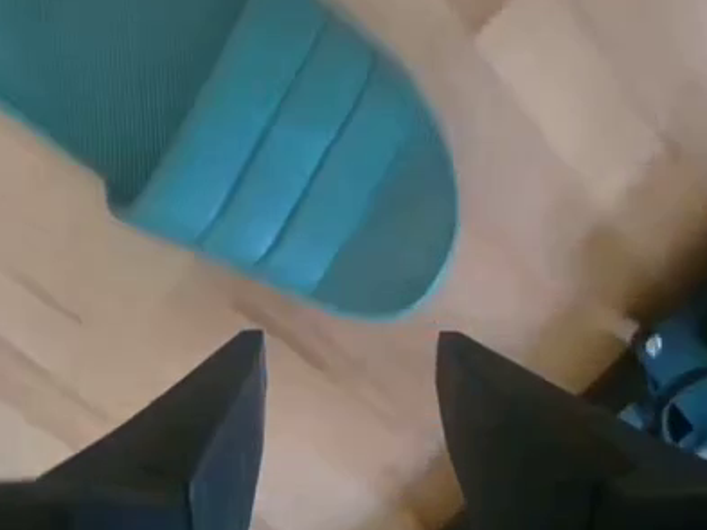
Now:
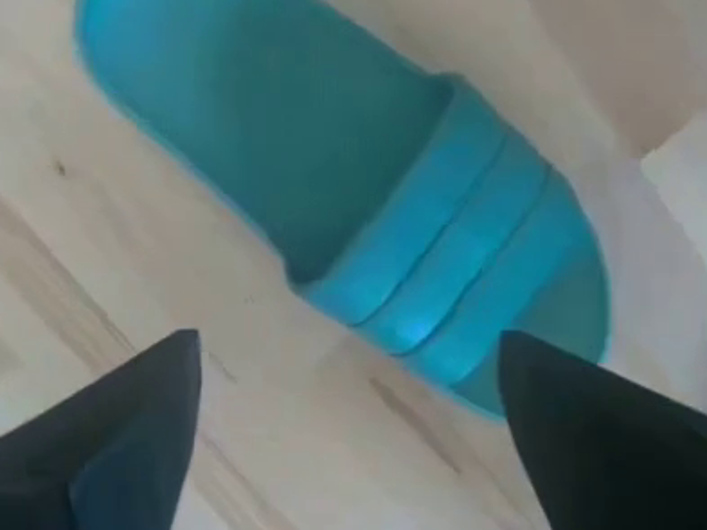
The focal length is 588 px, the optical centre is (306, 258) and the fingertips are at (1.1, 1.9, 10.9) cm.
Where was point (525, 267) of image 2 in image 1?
[364, 158]
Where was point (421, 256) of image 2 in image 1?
[249, 158]
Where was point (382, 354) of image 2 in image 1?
[231, 269]
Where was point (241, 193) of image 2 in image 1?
[33, 109]
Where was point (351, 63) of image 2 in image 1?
out of view
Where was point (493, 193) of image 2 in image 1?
[318, 81]
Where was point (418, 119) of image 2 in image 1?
[227, 2]
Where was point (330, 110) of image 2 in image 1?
[125, 3]
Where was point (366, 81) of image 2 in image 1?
out of view
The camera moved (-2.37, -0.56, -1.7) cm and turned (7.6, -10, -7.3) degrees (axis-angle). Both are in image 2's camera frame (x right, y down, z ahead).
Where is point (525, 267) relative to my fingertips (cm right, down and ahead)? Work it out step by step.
Match in image 1: (364, 158)
Lens distortion: small
With the camera's turn undone = (364, 158) rotated by (-7.6, 10, 7.3) degrees = (477, 250)
Disparity in x = 477 - 525 = -48 px
Pixels from centre = 477 - 306 = 171 px
Depth = (focal length * move right - pixels from centre * move ahead) / disparity = (588 * (-2.37) - 171 * (-1.7)) / (-48) = (-1393.56 - (-290.7)) / (-48) = -1102.86 / (-48) = 23.0 cm
Right of the camera = (x - centre x) * depth / focal length = (525 - 306) * 23.0 / 588 = 8.6 cm
Down from the camera = (y - centre y) * depth / focal length = (267 - 258) * 23.0 / 588 = 0.4 cm
Offset = (right, down, depth) - fingertips = (8.6, 0.4, 23.0) - (1.1, 1.9, 10.9) = (7.5, -1.5, 12.1) cm
Between the fingers? no
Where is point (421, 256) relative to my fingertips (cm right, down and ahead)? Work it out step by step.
Match in image 1: (249, 158)
Lens distortion: small
With the camera's turn undone = (249, 158) rotated by (-7.6, 10, 7.3) degrees = (360, 237)
Disparity in x = 360 - 421 = -61 px
Pixels from centre = 360 - 306 = 54 px
Depth = (focal length * move right - pixels from centre * move ahead) / disparity = (588 * (-2.37) - 54 * (-1.7)) / (-61) = (-1393.56 - (-91.8)) / (-61) = -1301.76 / (-61) = 21.3 cm
Right of the camera = (x - centre x) * depth / focal length = (421 - 306) * 21.3 / 588 = 4.2 cm
Down from the camera = (y - centre y) * depth / focal length = (256 - 258) * 21.3 / 588 = -0.1 cm
Offset = (right, down, depth) - fingertips = (4.2, -0.1, 21.3) - (1.1, 1.9, 10.9) = (3.1, -2.0, 10.4) cm
Between the fingers? no
